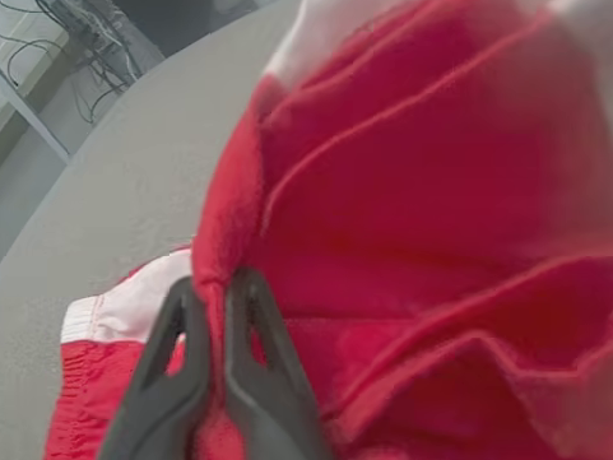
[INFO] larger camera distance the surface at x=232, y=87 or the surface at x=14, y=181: The surface at x=14, y=181
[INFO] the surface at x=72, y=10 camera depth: 143 centimetres
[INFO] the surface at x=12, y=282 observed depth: 53 centimetres
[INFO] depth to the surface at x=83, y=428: 23 centimetres
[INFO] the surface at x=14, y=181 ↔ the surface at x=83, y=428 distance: 192 centimetres
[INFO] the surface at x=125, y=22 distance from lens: 148 centimetres
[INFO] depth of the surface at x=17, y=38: 197 centimetres
